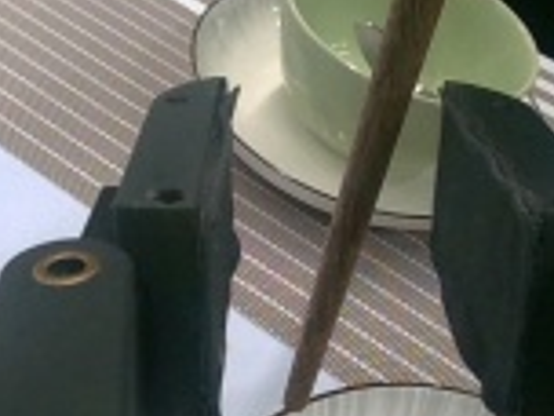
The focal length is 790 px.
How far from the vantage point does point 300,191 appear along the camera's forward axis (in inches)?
13.06

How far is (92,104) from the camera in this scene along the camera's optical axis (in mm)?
368

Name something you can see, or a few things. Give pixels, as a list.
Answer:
- chopstick [402, 34]

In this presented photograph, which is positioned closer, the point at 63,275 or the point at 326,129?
the point at 63,275

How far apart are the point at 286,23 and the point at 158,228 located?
0.887 feet

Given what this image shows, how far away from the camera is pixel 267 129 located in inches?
15.01

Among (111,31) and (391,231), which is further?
(111,31)

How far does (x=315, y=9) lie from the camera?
383 millimetres

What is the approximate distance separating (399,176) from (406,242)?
1.22 inches

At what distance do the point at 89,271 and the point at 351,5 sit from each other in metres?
0.346

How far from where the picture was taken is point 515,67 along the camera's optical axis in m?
0.366

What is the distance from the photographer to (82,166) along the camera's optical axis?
0.340m

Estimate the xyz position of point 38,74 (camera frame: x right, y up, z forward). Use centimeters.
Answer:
(-11.3, 6.3, 37.1)

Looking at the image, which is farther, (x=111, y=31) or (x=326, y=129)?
(x=111, y=31)

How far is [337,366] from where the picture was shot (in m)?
0.304

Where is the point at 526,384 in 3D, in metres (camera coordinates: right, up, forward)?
(0.026, -0.019, 0.084)

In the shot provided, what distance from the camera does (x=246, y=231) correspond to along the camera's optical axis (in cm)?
33.7

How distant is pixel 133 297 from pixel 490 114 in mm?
51
